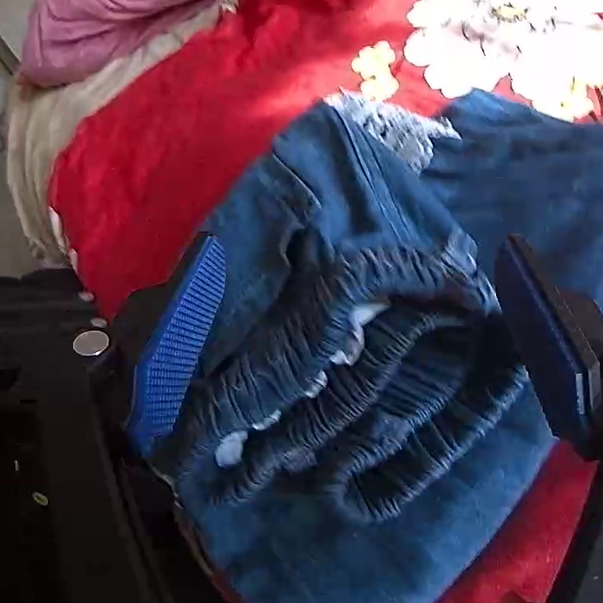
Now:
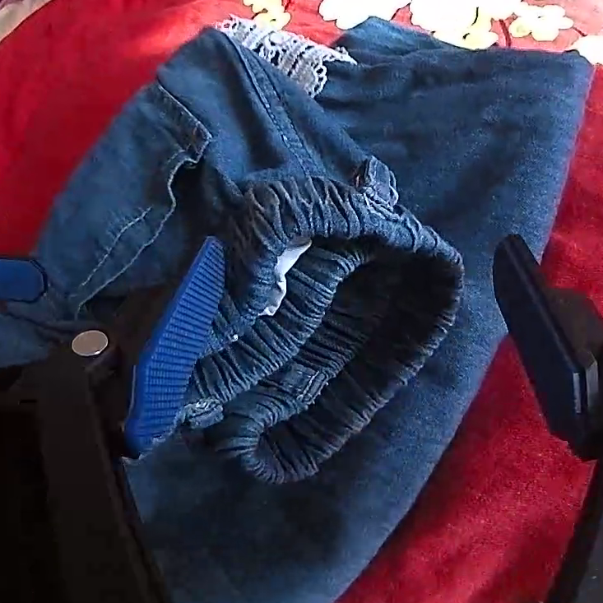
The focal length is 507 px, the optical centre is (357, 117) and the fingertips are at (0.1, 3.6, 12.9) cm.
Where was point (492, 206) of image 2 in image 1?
[578, 271]
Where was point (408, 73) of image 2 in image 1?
[507, 146]
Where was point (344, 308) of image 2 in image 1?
[431, 363]
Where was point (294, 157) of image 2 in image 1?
[390, 225]
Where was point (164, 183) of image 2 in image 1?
[280, 248]
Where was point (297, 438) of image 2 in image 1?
[383, 482]
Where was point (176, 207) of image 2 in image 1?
[290, 271]
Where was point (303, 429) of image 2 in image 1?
[389, 474]
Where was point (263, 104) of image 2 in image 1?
[366, 176]
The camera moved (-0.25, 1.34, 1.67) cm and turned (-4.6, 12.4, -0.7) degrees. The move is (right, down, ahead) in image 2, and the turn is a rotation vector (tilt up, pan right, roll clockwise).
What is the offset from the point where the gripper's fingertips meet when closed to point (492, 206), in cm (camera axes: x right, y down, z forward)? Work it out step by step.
Same point in image 1: (578, 271)
Lens distortion: too large to triangulate
Depth by eye ≈ 15.0 cm
Right of the camera = (x - centre x) · depth / focal length = (492 - 357) · 15.0 / 507 = 4.0 cm
Down from the camera = (y - centre y) · depth / focal length = (206 - 117) · 15.0 / 507 = 2.6 cm
From the fingertips = (right, down, depth) - fingertips = (4.0, 2.6, 15.0) - (0.1, 3.6, 12.9) = (3.9, -1.0, 2.1) cm
Between the fingers? no
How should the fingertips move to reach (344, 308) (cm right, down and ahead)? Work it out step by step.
Same point in image 1: (431, 363)
Lens distortion: too large to triangulate
Depth by eye ≈ 13.2 cm
Right of the camera ≈ -0.4 cm
Down from the camera ≈ 5.2 cm
From the fingertips = (right, down, depth) - fingertips = (-0.4, 5.2, 13.2) - (0.1, 3.6, 12.9) = (-0.5, 1.6, 0.3) cm
Between the fingers? maybe
